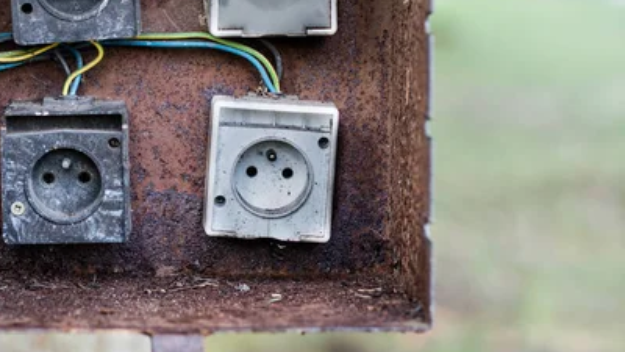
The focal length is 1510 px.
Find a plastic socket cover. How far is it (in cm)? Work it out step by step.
Pixel: (271, 169)
Opposite edges: (264, 237), (277, 99)
Span in the image = sqrt((277 - 264)^2 + (237 - 99)^2) = 139 px
Real span ≈ 7.6 cm
Distance = focal length * real span / span in the image = 1510 * 7.6 / 139 = 82.6 cm
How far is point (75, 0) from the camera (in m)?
0.830
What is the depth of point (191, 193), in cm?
85.3
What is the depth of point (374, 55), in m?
0.842
